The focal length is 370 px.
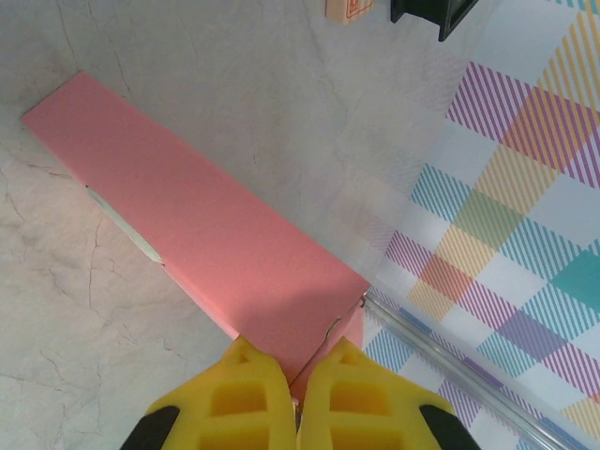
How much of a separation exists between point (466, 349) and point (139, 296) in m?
0.786

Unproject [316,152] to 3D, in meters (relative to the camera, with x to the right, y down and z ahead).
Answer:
(0.018, -0.060, 0.300)

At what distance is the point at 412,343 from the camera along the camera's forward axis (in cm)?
88.2

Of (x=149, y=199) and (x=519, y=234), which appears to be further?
(x=519, y=234)

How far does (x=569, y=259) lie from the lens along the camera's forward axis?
54.6cm

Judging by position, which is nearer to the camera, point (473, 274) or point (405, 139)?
point (405, 139)

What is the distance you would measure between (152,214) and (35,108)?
70 millimetres

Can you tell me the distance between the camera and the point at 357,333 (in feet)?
0.315

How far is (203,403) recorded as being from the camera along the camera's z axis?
64 mm

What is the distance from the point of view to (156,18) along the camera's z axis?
141 mm

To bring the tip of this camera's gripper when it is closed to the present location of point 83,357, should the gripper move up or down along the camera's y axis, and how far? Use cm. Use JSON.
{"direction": "down", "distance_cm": 4.6}

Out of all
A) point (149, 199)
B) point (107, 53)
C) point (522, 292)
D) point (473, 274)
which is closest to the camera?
point (149, 199)

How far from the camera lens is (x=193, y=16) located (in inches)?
6.00

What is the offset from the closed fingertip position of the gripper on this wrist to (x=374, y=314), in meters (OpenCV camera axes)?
(0.199, 0.186, 0.830)

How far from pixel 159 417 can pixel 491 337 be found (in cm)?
82.6

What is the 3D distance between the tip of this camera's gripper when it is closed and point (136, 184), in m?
0.066

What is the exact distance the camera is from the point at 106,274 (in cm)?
19.9

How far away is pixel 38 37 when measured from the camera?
117mm

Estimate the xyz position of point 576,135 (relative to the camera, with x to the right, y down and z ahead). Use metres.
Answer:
(0.354, -0.114, 0.458)

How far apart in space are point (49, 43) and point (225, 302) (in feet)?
0.352

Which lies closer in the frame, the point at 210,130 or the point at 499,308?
the point at 210,130

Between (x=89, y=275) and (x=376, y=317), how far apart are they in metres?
0.819

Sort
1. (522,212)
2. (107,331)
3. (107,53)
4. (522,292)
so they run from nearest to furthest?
(107,53), (107,331), (522,212), (522,292)

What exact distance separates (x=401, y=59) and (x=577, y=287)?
1.586ft

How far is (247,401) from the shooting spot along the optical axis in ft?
0.236

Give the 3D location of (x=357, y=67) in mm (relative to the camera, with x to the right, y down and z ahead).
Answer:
(47, -118, 272)

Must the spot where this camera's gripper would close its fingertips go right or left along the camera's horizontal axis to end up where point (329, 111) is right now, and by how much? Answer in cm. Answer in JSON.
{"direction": "right", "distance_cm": 2.6}
